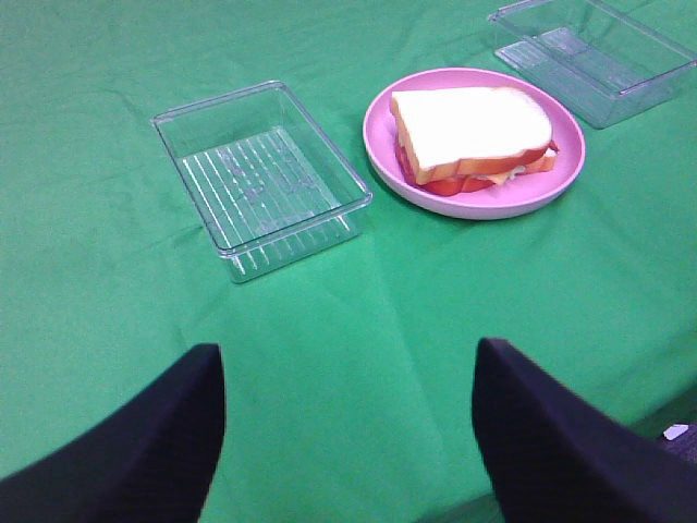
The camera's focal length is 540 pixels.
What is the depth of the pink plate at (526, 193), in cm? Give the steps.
True span ~ 20.7 cm
Edges: (363, 133), (584, 154)
Apparent span = sqrt((584 - 363)**2 + (154 - 133)**2) = 222 px
Depth = focal length * true span / apparent span = 540 * 20.7 / 222 = 50.4 cm
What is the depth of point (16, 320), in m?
0.415
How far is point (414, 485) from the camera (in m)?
0.341
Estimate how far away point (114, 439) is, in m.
0.079
